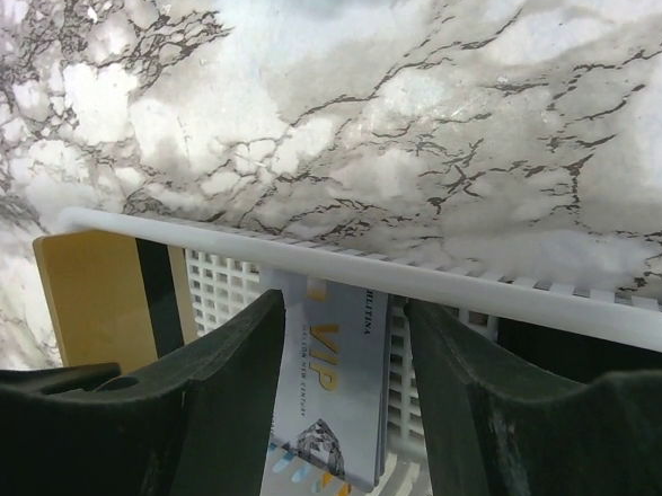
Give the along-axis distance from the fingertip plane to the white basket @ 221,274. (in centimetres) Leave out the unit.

4

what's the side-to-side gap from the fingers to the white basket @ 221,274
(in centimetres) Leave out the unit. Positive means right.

-6

